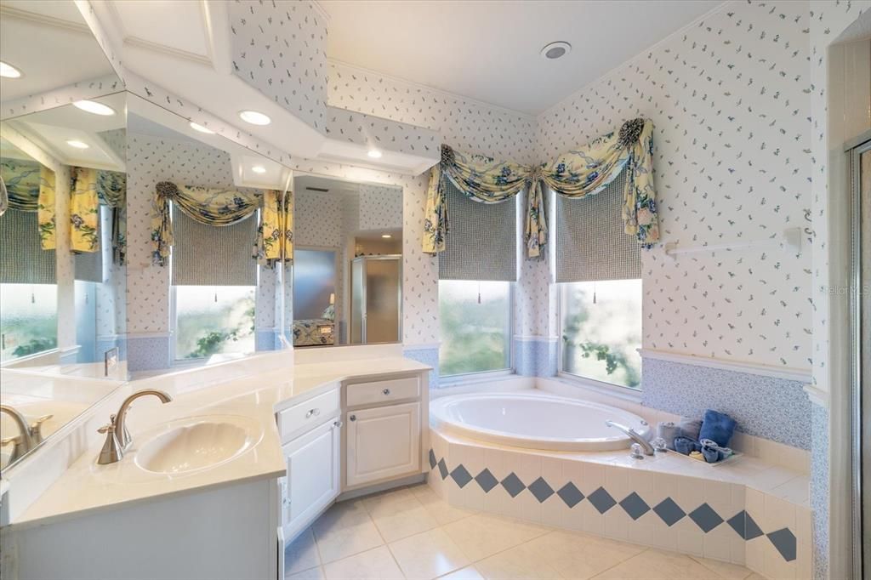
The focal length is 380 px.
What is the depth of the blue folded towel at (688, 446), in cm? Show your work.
Edge pixels: (673, 445), (700, 445)
True size ≈ 14.9 cm
Size in pixels = 700 - 673 = 27 px
Distance = focal length × true size / size in pixels = 380 × 14.9 / 27 = 209.7 cm
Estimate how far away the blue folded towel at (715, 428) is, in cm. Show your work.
Edge pixels: (701, 423), (734, 432)
True size ≈ 19.1 cm
Size in pixels = √((734 - 701)² + (432 - 423)²) = 34 px
Distance = focal length × true size / size in pixels = 380 × 19.1 / 34 = 213.5 cm
